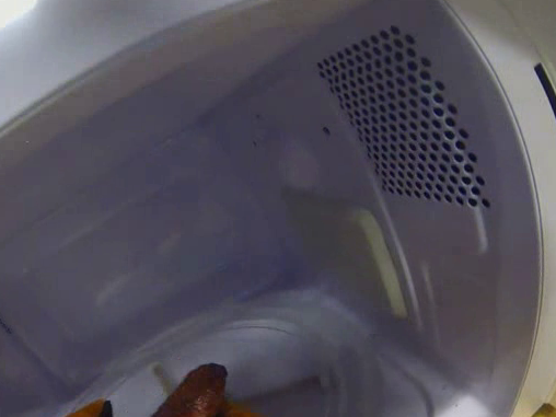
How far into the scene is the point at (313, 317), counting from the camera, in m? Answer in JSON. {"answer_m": 0.238}
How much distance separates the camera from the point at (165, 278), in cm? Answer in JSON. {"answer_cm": 28.6}
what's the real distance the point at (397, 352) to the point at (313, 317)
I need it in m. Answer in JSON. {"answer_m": 0.076}
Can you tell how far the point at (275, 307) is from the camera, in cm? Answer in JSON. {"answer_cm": 26.6}
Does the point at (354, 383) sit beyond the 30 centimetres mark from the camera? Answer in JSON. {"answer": false}
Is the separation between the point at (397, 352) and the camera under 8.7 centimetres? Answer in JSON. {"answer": false}
